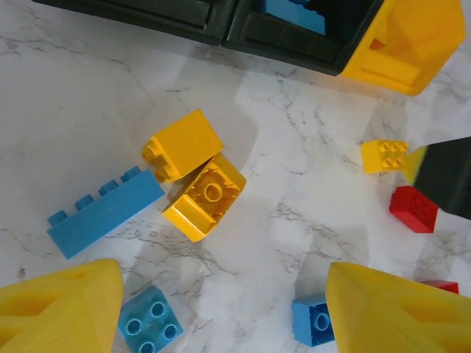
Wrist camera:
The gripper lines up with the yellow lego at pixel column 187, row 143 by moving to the left.
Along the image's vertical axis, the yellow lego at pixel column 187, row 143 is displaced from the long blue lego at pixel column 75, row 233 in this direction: up.
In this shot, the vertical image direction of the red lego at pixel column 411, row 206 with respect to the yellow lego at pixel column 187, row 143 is down.
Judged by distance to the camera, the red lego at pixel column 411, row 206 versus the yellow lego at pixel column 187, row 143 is farther.
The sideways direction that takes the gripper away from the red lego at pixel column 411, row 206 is left.
